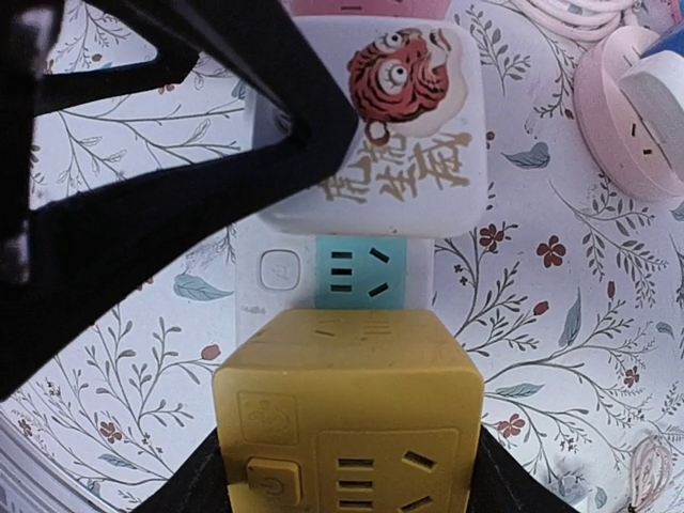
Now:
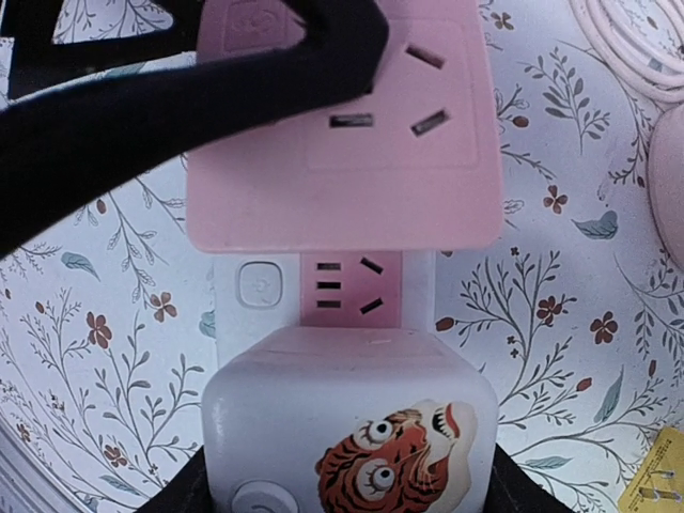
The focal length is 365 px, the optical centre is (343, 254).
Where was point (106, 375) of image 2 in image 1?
[95, 351]
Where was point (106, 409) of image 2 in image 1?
[98, 385]
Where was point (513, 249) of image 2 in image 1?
hidden
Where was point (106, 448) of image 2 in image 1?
[101, 425]
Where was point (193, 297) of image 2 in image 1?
hidden
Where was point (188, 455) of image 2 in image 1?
[176, 418]
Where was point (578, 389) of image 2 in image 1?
[536, 313]
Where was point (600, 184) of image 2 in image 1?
[526, 119]
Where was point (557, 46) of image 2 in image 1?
[472, 3]
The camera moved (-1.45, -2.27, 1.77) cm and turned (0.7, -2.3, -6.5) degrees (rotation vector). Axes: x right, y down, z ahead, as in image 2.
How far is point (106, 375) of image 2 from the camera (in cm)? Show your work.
Match in image 1: (95, 351)
Lens distortion: too large to triangulate
Depth by eye ≈ 15.9 cm
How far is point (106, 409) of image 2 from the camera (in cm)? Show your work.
Match in image 1: (98, 385)
Lens distortion: too large to triangulate
Depth by eye ≈ 16.0 cm
